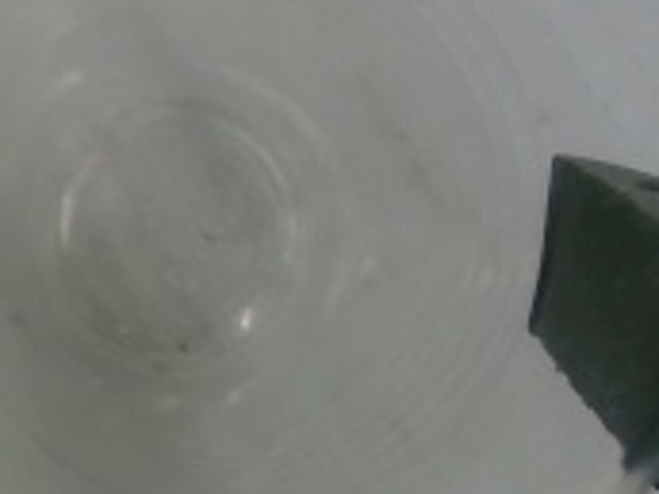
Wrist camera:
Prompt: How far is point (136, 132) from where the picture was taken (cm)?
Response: Around 14.9 centimeters.

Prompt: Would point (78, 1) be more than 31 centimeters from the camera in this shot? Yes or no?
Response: No

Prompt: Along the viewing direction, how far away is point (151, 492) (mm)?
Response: 148 millimeters, roughly.

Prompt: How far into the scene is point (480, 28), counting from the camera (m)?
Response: It's roughly 0.168 meters from the lens.

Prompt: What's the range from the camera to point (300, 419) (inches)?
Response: 6.1 inches from the camera.

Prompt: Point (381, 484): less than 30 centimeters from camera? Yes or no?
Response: Yes

